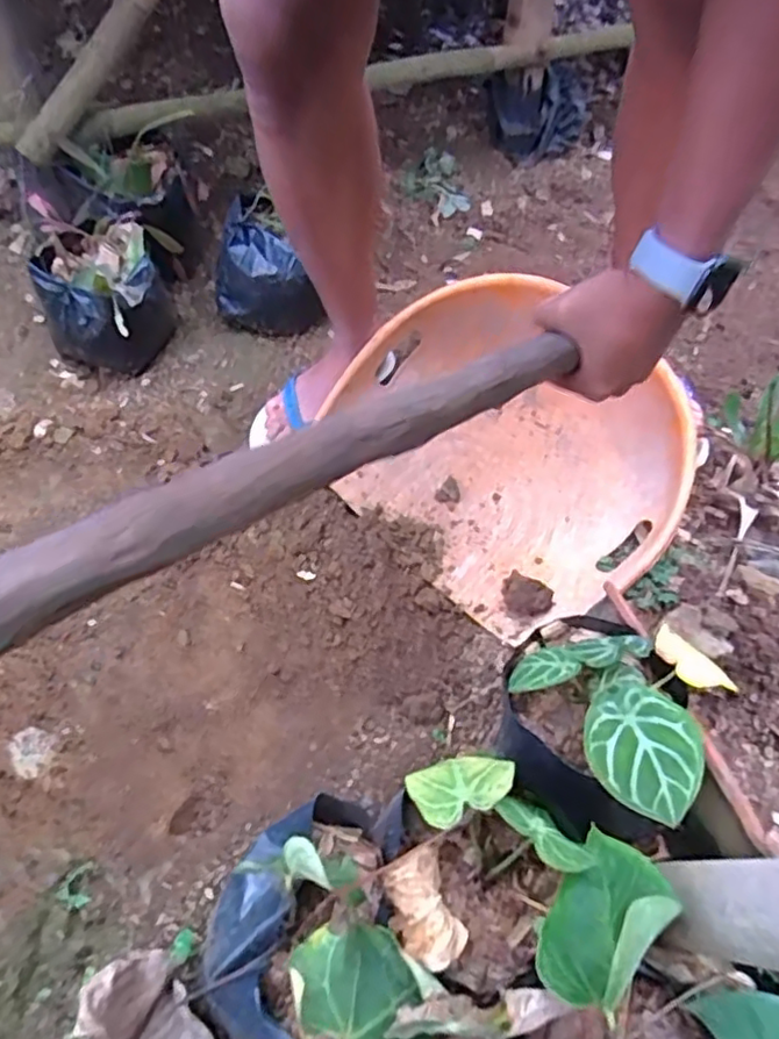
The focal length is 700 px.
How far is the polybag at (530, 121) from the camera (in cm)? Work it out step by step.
Endpoints: (487, 114), (586, 114)
True size: about 17.5 cm
Size in pixels = 586 - 487 = 99 px
Distance from the camera = focal length * true size / size in pixels = 700 * 17.5 / 99 = 123.7 cm
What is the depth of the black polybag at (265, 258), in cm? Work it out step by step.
Endpoints: (235, 198), (303, 333)
True size: about 20.8 cm
Size in pixels = sqrt((303 - 235)^2 + (333 - 198)^2) = 151 px
Distance from the camera = focal length * true size / size in pixels = 700 * 20.8 / 151 = 96.4 cm
